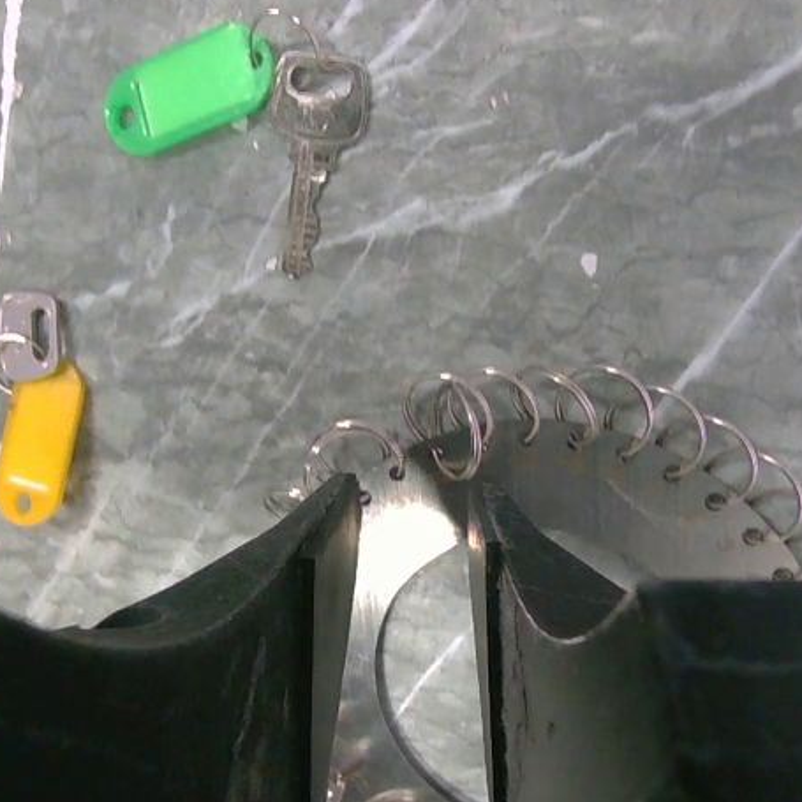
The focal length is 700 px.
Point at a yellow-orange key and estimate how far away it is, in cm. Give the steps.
Pixel: (44, 418)
Endpoints: (20, 523), (54, 373)
Size in the image = sqrt((54 - 20)^2 + (523 - 373)^2) = 154 px
Actual size: about 4.3 cm
Depth = focal length * actual size / size in the image = 700 * 4.3 / 154 = 19.5 cm
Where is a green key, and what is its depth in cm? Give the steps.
Pixel: (212, 80)
Endpoints: (172, 48), (207, 131)
Size in the image = sqrt((207 - 172)^2 + (131 - 48)^2) = 90 px
Actual size: about 2.2 cm
Depth = focal length * actual size / size in the image = 700 * 2.2 / 90 = 17.1 cm
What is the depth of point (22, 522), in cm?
19.4
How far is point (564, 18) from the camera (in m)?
0.153
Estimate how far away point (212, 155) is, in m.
0.176
